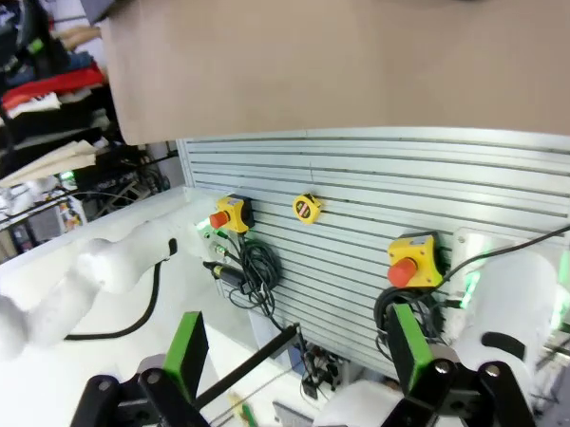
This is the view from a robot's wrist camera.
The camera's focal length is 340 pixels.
is the point at column 541, row 390 further away than 0.3 meters from cam
Answer yes or no.
Yes
By how much does the camera's distance to the point at column 86, row 210 exceed its distance to the point at column 33, row 208?
0.936 meters
Give the 3D distance separating the point at column 118, row 168 and the point at column 253, row 330.
2.279 meters
